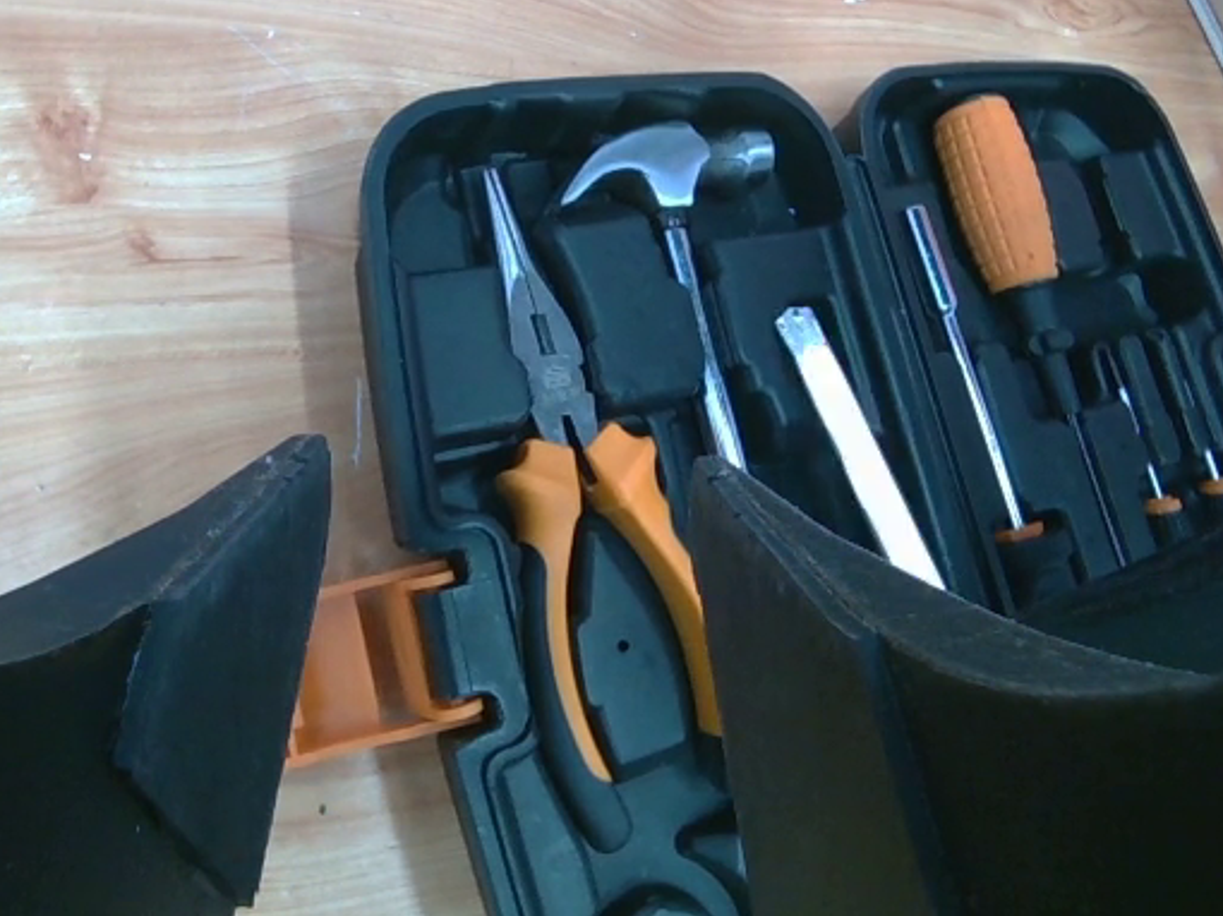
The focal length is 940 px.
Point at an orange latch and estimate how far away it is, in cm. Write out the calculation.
Position in the image: (365, 694)
Opposite edges: (349, 581), (388, 744)
Size in pixels = √((388 − 349)² + (744 − 581)²) = 168 px
True size ≈ 3.7 cm
Distance from the camera = focal length × true size / size in pixels = 940 × 3.7 / 168 = 20.7 cm
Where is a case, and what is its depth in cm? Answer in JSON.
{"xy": [1145, 310], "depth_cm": 31.8}
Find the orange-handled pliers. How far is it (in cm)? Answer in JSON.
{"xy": [574, 463], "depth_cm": 22.5}
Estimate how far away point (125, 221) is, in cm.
22.6
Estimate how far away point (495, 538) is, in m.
0.206
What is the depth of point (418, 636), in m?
0.200
